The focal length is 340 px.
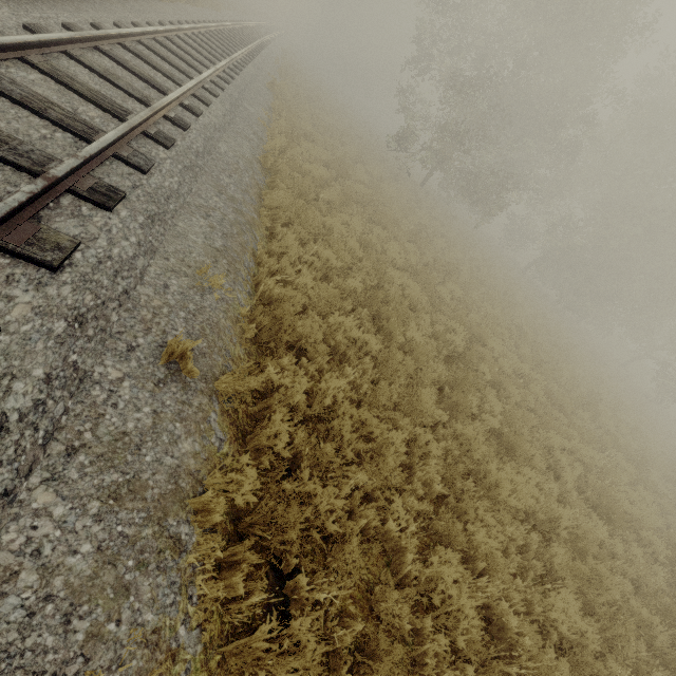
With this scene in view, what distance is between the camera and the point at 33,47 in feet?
15.9

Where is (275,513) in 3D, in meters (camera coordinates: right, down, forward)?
(-0.54, 1.52, 2.93)

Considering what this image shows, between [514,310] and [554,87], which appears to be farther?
[554,87]

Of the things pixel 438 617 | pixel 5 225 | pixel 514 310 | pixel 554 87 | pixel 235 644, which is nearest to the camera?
pixel 235 644

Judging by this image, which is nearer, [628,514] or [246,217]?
[246,217]

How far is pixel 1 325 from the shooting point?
7.76 ft

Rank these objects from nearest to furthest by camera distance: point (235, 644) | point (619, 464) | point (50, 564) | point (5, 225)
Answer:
point (50, 564)
point (235, 644)
point (5, 225)
point (619, 464)

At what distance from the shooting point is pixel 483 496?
5.35m

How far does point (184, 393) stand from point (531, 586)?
210 inches

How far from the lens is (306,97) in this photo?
71.4ft

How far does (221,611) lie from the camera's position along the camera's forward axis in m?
2.37

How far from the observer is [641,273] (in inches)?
1035

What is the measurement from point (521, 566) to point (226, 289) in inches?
231

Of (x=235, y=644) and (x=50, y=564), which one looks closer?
(x=50, y=564)

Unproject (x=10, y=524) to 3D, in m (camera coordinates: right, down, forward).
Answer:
(-1.83, 1.04, 1.88)

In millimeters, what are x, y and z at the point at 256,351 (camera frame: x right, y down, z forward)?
(-1113, 179, 4594)

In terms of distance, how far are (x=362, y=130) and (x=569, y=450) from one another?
2927cm

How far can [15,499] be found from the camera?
1952 millimetres

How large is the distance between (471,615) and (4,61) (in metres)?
8.56

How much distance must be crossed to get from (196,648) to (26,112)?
5745mm

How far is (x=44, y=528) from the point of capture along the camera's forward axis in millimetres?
1953

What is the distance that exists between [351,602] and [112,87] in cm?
834

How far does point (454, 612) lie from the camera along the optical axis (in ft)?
11.4
